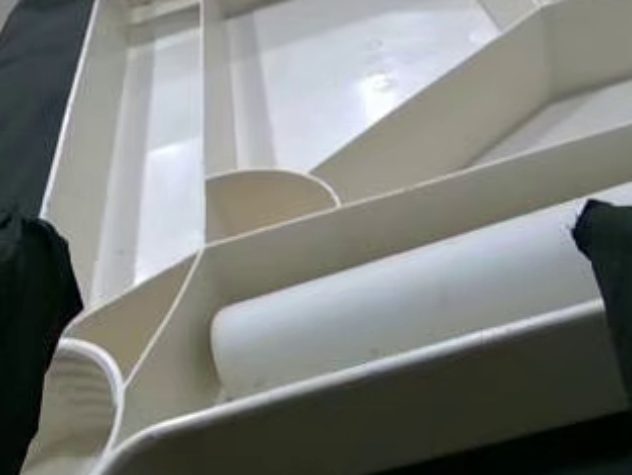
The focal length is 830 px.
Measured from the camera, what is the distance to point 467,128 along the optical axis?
0.783 ft

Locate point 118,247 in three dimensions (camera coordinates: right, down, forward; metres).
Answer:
(-0.062, 0.003, 0.258)

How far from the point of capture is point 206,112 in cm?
28.1

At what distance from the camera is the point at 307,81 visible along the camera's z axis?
31.4cm

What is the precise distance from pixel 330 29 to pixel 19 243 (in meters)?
0.269

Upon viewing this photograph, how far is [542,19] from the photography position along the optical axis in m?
0.242

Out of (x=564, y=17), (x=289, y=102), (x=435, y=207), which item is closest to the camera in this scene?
(x=435, y=207)

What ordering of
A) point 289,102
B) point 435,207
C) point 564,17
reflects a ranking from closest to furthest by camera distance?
point 435,207
point 564,17
point 289,102

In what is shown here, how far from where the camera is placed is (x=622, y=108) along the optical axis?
0.804ft

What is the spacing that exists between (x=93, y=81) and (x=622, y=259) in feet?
0.860

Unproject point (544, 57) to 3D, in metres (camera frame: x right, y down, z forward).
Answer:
(0.069, -0.054, 0.248)

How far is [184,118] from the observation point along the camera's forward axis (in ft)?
1.042

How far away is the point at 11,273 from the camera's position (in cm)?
8.7

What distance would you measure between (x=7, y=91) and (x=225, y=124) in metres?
0.172

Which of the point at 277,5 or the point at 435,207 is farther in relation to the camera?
the point at 277,5

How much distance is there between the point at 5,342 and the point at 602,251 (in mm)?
69

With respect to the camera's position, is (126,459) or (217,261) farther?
(217,261)

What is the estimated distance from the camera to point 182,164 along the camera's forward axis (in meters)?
0.293

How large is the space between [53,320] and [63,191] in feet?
0.533

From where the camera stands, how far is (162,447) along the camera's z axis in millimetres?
160

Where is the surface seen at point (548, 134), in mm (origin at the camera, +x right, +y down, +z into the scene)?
(68, -31, 244)

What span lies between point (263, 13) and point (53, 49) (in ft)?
0.431
